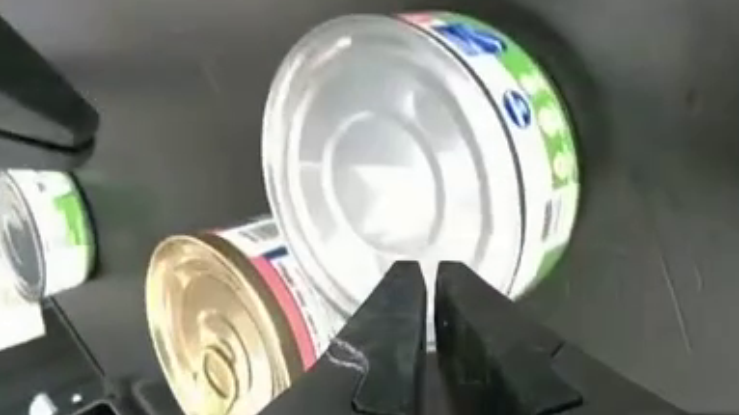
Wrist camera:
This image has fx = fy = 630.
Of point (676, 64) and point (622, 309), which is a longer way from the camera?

Point (622, 309)

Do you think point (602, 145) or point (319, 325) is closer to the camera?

Point (602, 145)

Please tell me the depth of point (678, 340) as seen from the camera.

154 millimetres

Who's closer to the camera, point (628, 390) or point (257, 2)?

Point (628, 390)

